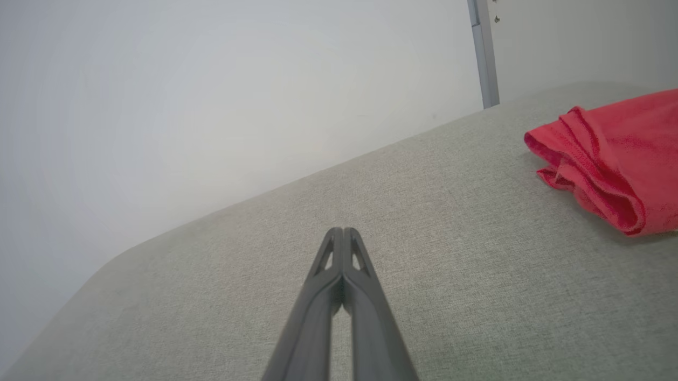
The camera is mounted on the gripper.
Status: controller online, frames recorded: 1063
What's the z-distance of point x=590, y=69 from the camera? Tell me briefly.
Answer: Looks like 539 mm.
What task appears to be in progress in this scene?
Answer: The task appears to involve handling a piece of cloth, possibly to fold or unfold it, although the exact goal is not clear.
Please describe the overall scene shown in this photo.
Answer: The photo shows a grey, fabric-textured surface in front of a plain pale wall. A folded red cloth lies at the right side, partly cut off by the edge of the frame. The narrow grey fingers of a gripper extend upward from the bottom of the view.
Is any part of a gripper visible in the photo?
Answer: Yes, the fingers of a gripper are visible.
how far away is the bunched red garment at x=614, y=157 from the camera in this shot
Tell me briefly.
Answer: 178 mm, roughly.
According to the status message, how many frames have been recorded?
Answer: The status message reports that 1063 frames have been recorded.
